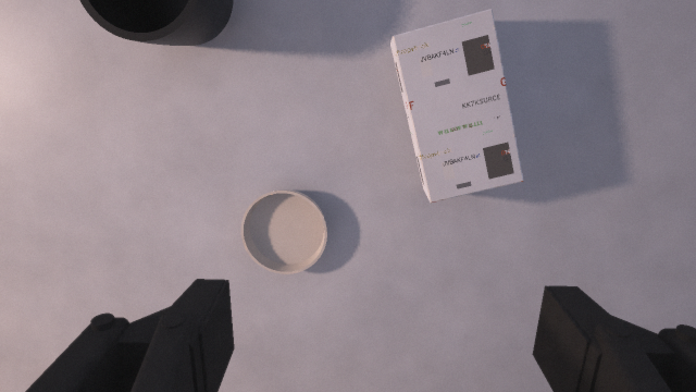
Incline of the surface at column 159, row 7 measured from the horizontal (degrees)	0°
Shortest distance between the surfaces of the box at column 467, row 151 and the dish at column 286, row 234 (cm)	7 cm
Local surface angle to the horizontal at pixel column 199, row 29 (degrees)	87°
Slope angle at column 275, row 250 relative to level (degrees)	0°
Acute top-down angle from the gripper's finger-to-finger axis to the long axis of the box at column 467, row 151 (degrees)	75°
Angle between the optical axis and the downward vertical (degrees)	13°
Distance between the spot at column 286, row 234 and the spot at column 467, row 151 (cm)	14 cm
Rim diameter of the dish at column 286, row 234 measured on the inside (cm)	6 cm
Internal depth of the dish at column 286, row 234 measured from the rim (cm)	1 cm
